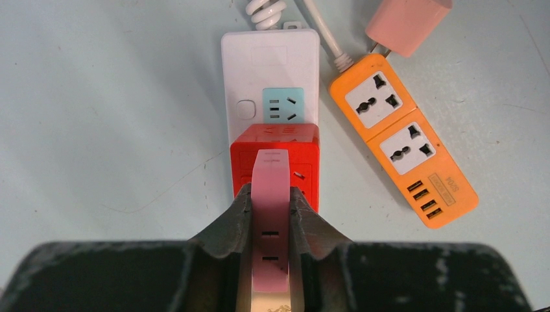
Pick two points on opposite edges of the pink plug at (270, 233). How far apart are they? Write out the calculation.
Actual size ≈ 6.8 cm
Edges: (270, 149), (270, 292)
Apparent size = 292 − 149 = 143 px
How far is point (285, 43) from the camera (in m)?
0.215
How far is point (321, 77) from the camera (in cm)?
24.8
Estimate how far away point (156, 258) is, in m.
0.033
